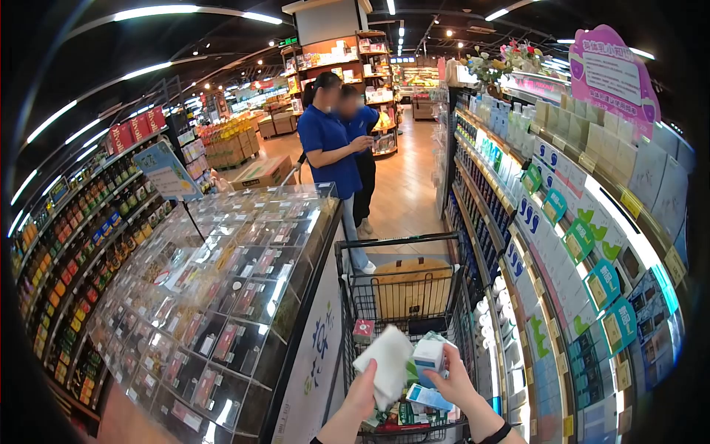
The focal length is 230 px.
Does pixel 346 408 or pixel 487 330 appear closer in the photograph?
pixel 346 408

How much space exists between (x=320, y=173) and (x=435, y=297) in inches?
42.80

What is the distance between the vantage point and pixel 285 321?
2.609 ft

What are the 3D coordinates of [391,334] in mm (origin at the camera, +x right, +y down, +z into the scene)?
(73, 228, 436)

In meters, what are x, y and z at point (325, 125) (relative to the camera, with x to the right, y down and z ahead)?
(-0.199, -0.628, 1.331)

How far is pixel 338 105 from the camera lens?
5.157 ft

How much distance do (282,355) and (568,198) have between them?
1094mm

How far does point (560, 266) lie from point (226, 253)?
1457 mm

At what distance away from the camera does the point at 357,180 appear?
1.696 meters

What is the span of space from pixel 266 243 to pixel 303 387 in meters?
0.750

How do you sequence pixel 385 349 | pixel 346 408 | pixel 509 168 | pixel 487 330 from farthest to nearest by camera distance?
pixel 487 330 > pixel 509 168 > pixel 385 349 > pixel 346 408

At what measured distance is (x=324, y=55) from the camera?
3756 millimetres

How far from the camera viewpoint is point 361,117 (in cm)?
179.2

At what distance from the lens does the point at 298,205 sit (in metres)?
1.337

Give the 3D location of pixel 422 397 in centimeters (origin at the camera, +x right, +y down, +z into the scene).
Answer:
(19.0, 49.4, 49.8)

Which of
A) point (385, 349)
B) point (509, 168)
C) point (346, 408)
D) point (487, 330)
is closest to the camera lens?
point (346, 408)

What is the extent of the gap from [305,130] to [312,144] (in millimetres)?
99

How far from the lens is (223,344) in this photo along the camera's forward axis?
623mm

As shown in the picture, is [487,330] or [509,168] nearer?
[509,168]

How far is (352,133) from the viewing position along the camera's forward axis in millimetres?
1793

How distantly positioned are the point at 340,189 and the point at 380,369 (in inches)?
52.49

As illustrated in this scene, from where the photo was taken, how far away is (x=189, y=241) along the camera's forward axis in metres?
1.268
